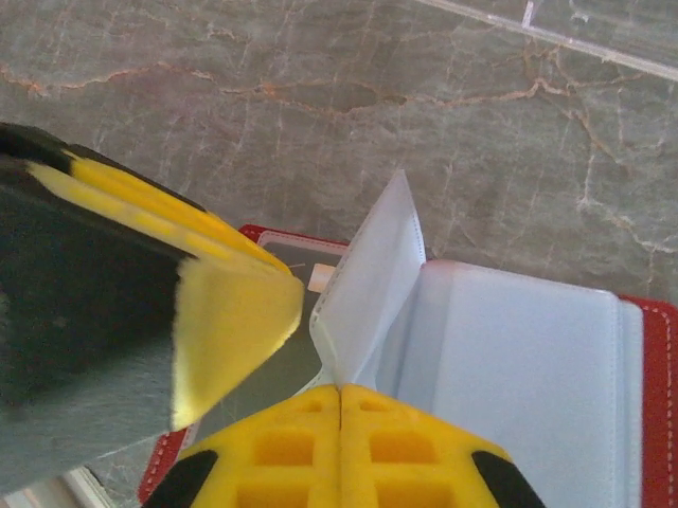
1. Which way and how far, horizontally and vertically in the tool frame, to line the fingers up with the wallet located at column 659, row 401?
Move the gripper 9.5 cm right and 2.3 cm down.
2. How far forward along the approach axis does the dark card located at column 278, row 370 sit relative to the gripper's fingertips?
Approx. 4.9 cm.
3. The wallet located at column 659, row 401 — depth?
Approximately 12.4 cm.
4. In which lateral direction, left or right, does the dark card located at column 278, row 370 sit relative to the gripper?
I'm going with left.
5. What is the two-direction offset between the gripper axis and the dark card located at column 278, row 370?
Move 2.4 cm left and 3.4 cm down.
